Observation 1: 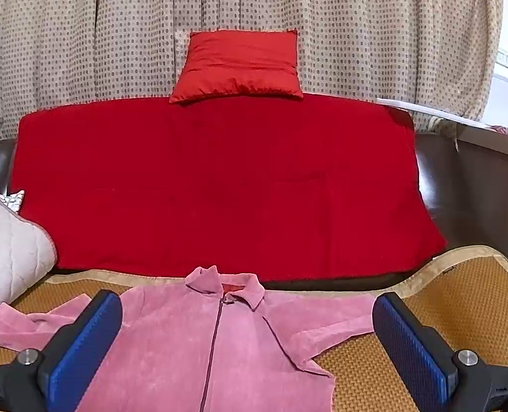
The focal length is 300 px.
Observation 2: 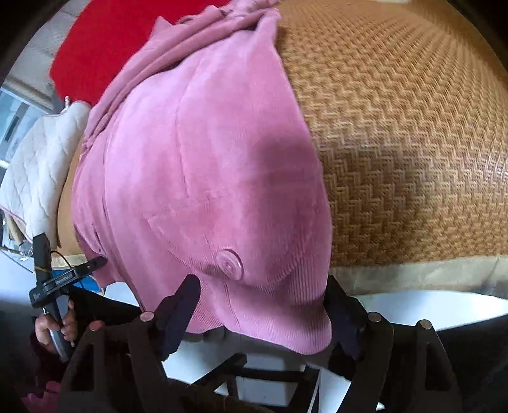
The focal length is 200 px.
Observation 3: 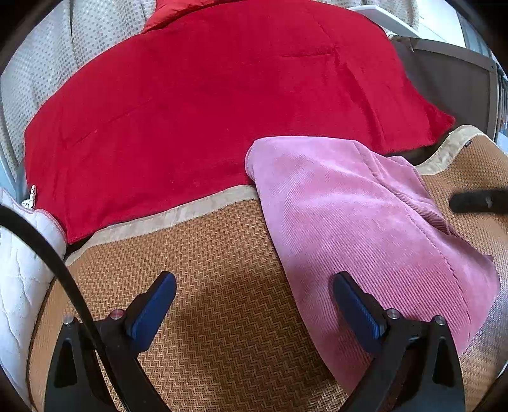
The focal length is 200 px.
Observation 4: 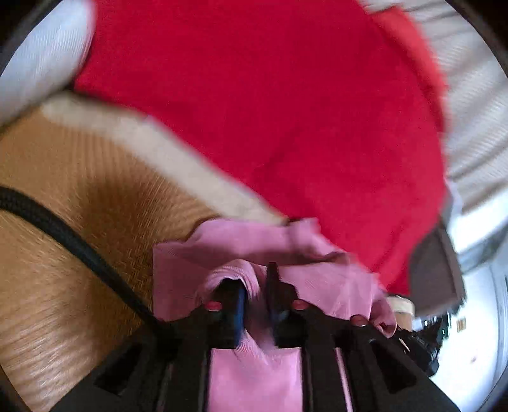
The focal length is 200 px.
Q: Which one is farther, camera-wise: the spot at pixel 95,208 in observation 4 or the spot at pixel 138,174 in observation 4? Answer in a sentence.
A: Between the spot at pixel 95,208 in observation 4 and the spot at pixel 138,174 in observation 4, the object deeper in the scene is the spot at pixel 138,174 in observation 4.
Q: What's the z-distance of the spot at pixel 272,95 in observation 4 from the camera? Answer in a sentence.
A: The spot at pixel 272,95 in observation 4 sits 253 mm from the camera.
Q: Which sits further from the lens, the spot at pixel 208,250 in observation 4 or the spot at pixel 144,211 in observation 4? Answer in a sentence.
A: Depth comparison of the spot at pixel 144,211 in observation 4 and the spot at pixel 208,250 in observation 4: the farther is the spot at pixel 208,250 in observation 4.
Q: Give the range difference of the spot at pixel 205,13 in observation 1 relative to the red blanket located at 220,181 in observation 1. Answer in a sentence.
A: Seen from the camera, the spot at pixel 205,13 in observation 1 lies further off than the red blanket located at 220,181 in observation 1 by about 188 mm.
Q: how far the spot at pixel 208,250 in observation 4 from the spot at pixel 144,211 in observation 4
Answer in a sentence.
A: Between the spot at pixel 208,250 in observation 4 and the spot at pixel 144,211 in observation 4, the distance is 66 mm.
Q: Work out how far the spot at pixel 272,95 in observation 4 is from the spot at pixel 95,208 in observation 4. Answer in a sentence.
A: The spot at pixel 272,95 in observation 4 and the spot at pixel 95,208 in observation 4 sit about 271 mm from each other.
